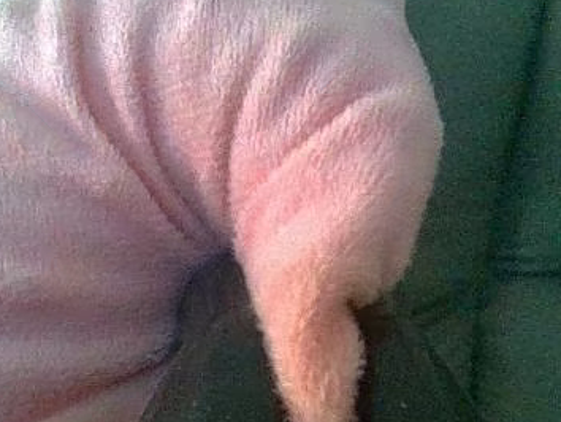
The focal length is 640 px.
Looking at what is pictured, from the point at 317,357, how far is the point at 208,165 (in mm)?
41

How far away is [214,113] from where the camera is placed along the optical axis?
95mm

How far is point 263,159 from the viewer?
0.090 metres

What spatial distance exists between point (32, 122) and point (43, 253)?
21 mm

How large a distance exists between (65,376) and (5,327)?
0.036ft

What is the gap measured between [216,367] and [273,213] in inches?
0.98

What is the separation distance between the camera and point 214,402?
6.2 centimetres

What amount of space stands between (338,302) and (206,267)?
0.039 metres

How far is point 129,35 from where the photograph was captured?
0.102 m

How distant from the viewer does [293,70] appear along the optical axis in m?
0.090

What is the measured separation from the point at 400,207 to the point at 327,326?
0.061 ft

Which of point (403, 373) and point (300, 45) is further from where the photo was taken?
point (300, 45)

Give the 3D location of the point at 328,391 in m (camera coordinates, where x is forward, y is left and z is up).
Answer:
(0.064, -0.005, -0.018)

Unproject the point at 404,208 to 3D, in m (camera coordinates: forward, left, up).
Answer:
(0.078, -0.015, 0.000)

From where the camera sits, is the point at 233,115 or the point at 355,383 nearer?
the point at 355,383

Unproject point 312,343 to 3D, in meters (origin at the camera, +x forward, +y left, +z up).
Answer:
(0.065, -0.003, -0.014)

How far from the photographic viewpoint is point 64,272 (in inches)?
3.63

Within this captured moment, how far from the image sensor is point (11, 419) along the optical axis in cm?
8.0

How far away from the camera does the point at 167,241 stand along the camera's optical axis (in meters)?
0.100

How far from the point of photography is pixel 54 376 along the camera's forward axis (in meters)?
0.086

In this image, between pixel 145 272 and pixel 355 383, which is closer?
pixel 355 383
